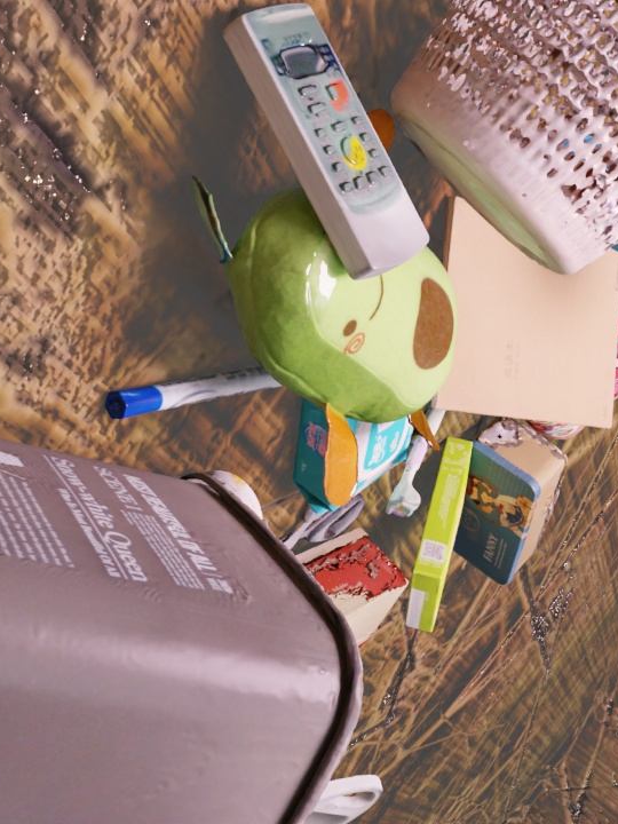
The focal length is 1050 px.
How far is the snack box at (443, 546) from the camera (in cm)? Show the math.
Edges: (463, 439), (416, 628)
Physical size across the view ~ 17.3 cm
Apparent size = sqrt((463 - 416)**2 + (628 - 439)**2) = 195 px
Depth = focal length * physical size / apparent size = 1050 * 17.3 / 195 = 93.2 cm
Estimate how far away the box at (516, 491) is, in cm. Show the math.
Edges: (527, 425), (483, 572)
Physical size across the view ~ 15.0 cm
Apparent size = sqrt((527 - 483)**2 + (572 - 425)**2) = 153 px
Depth = focal length * physical size / apparent size = 1050 * 15.0 / 153 = 102.9 cm
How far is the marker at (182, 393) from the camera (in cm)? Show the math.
Edges: (105, 407), (272, 377)
Physical size across the view ~ 10.0 cm
Apparent size = sqrt((272 - 105)**2 + (407 - 377)**2) = 170 px
Depth = focal length * physical size / apparent size = 1050 * 10.0 / 170 = 61.8 cm
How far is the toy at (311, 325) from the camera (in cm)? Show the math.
Edges: (196, 182), (351, 495)
Physical size across the view ~ 20.0 cm
Apparent size = sqrt((351 - 196)**2 + (495 - 182)**2) = 349 px
Depth = focal length * physical size / apparent size = 1050 * 20.0 / 349 = 60.2 cm
